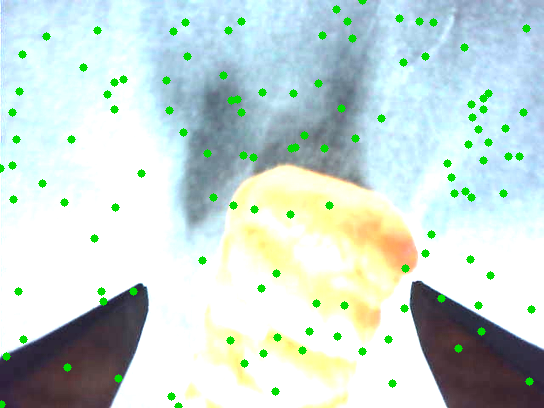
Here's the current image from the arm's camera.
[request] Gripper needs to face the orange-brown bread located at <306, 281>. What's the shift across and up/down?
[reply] right 0.7 cm, up 1.4 cm
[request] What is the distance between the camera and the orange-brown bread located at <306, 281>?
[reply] 10.5 cm
